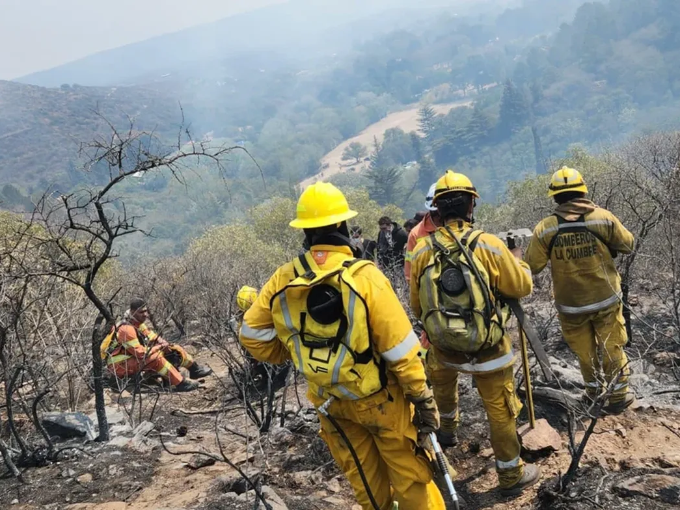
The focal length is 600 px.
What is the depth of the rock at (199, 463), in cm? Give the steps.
Edge pixels: (187, 462), (215, 462)
Real size ≈ 21.5 cm
Size in the image = 215 - 187 = 28 px
Distance = focal length × real size / size in the image = 600 × 21.5 / 28 = 460.7 cm
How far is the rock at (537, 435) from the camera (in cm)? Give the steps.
Edge pixels: (519, 435), (560, 435)
Real size ≈ 30.4 cm
Size in the image = 560 - 519 = 41 px
Distance = focal length × real size / size in the image = 600 × 30.4 / 41 = 444.9 cm
